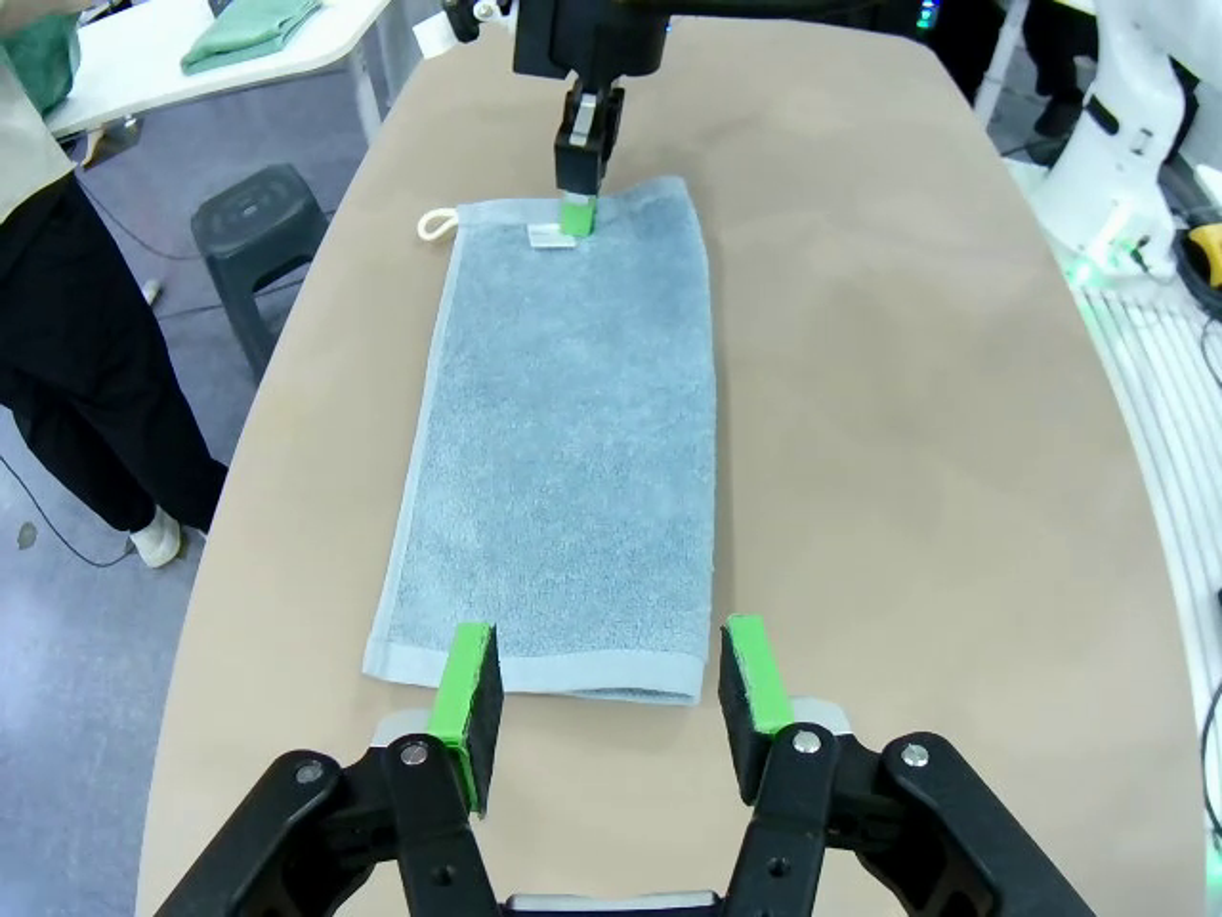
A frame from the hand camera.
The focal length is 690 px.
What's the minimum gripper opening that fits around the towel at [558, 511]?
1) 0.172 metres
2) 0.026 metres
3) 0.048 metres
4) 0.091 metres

1) 0.172 metres

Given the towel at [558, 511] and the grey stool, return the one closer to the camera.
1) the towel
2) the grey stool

1) the towel

